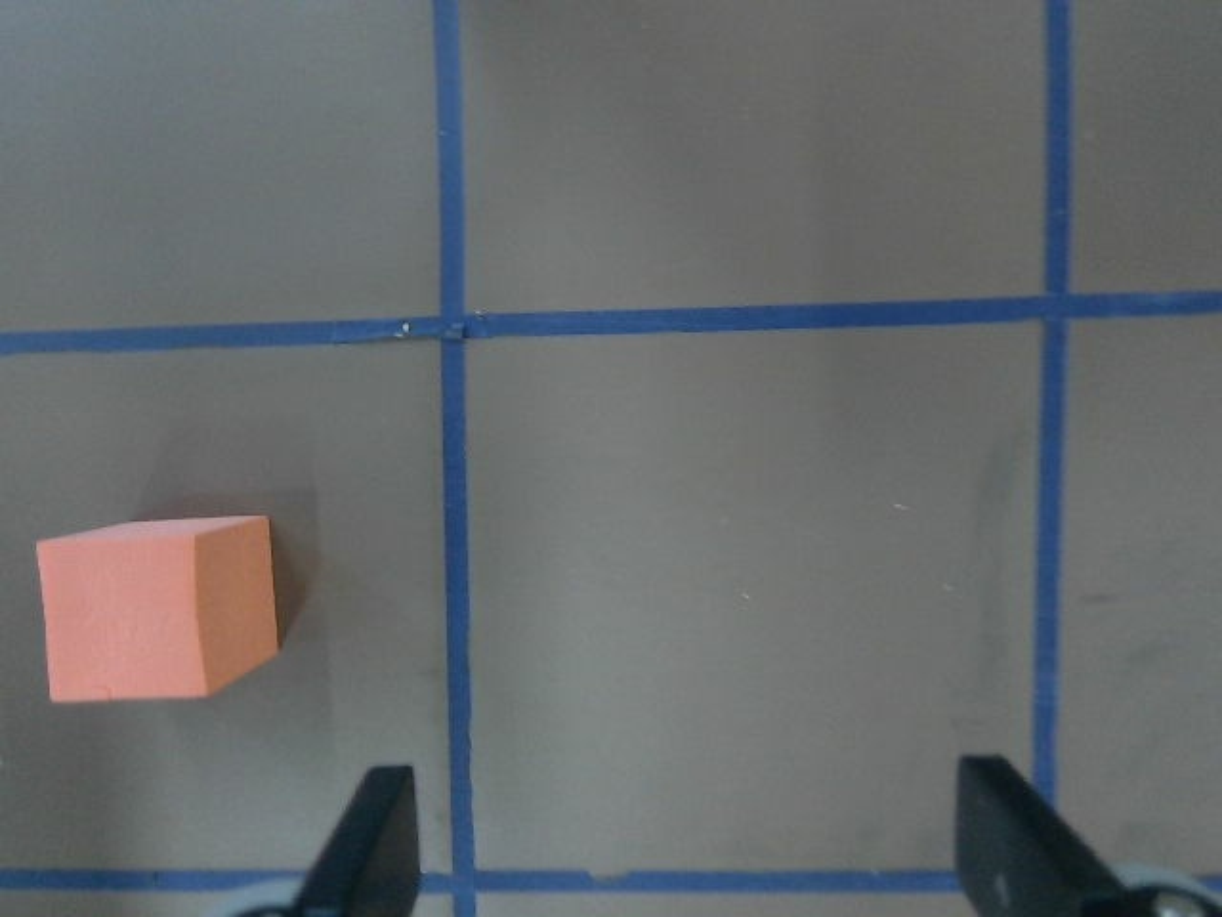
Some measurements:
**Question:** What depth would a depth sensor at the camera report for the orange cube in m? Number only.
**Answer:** 0.318

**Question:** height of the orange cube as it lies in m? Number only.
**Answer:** 0.060

